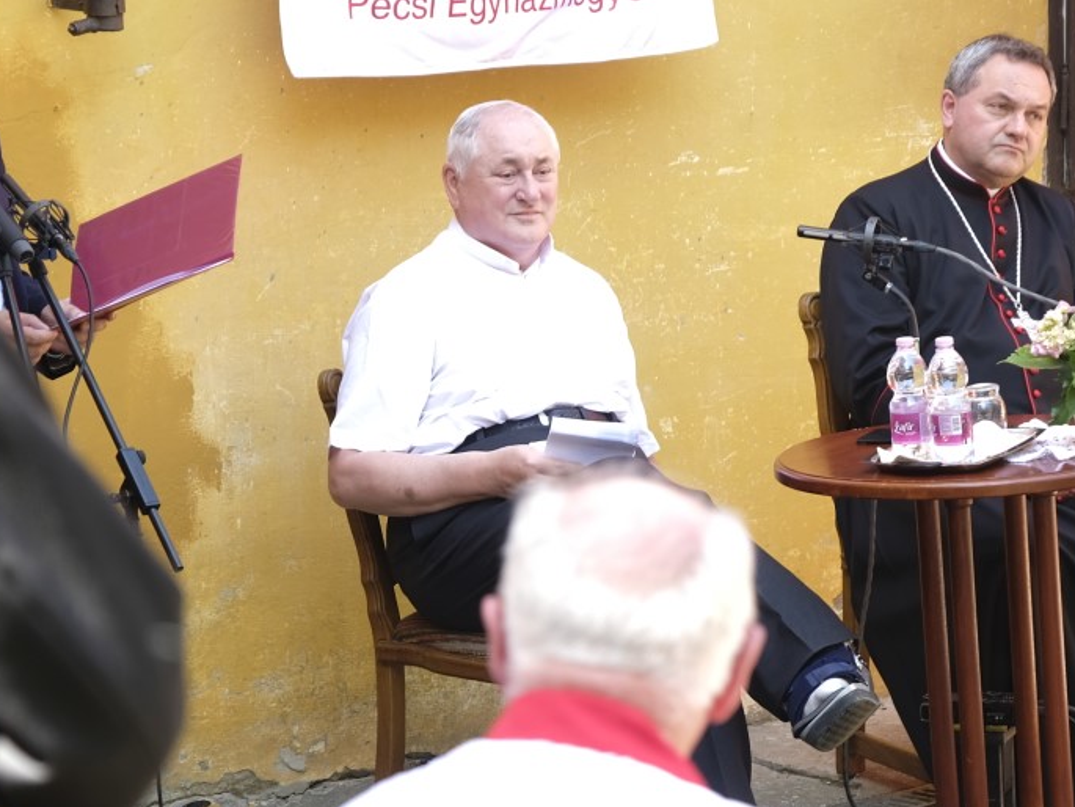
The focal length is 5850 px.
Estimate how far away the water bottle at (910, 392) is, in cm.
971.1
